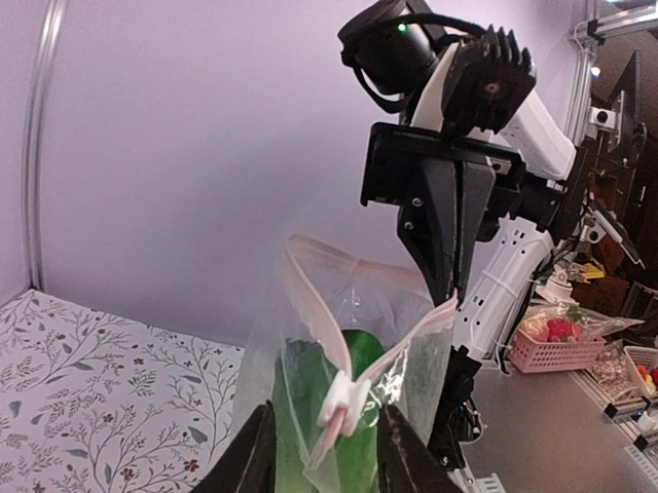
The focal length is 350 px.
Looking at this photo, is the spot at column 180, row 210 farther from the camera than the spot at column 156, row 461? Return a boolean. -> true
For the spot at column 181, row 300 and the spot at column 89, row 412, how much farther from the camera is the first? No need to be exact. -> 276 millimetres
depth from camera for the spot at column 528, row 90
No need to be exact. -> 129 millimetres
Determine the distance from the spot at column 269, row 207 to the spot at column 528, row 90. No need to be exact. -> 490 millimetres
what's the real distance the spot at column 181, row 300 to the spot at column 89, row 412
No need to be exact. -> 298 millimetres
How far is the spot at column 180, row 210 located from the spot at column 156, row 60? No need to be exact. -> 269 millimetres
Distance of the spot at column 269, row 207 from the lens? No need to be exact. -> 583 millimetres
